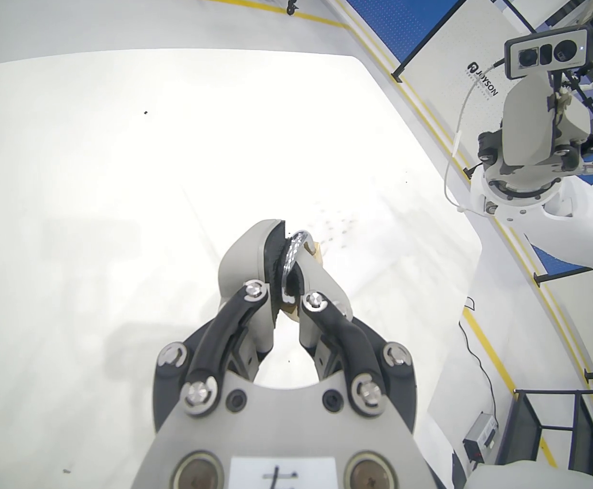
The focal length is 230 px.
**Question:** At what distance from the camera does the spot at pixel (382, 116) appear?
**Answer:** Looks like 20.5 inches.

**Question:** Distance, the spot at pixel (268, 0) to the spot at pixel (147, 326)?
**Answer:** Roughly 110.1 inches in a straight line.

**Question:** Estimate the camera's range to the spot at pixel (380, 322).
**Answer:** Somewhere near 12.3 inches.

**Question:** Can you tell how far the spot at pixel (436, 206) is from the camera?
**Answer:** I'd say 20.3 inches.

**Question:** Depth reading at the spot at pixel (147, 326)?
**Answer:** Looks like 7.0 inches.

